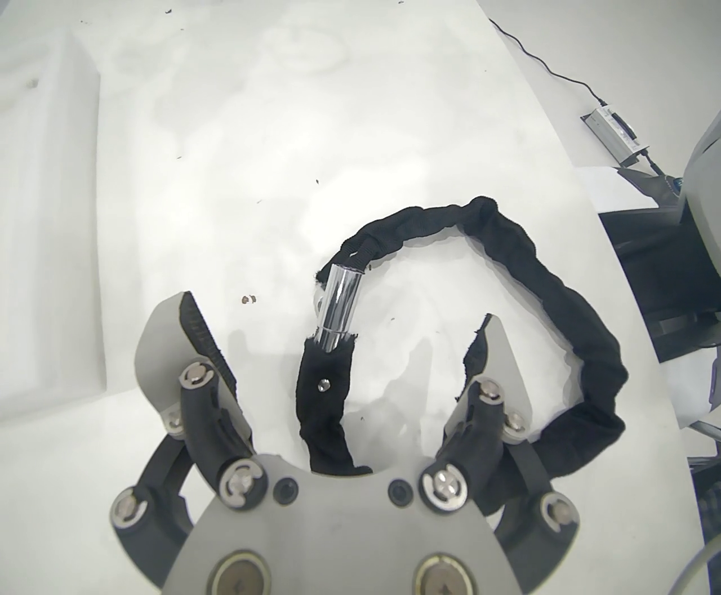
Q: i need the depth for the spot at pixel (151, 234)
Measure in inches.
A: 7.3 inches
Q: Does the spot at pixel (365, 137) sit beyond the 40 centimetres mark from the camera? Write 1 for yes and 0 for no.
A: 0
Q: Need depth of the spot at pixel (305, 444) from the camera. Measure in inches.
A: 6.1 inches
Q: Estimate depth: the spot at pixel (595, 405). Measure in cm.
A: 15.3 centimetres
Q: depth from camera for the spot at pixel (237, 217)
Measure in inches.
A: 7.6 inches
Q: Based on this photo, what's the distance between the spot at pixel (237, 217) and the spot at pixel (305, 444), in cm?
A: 15.9 centimetres
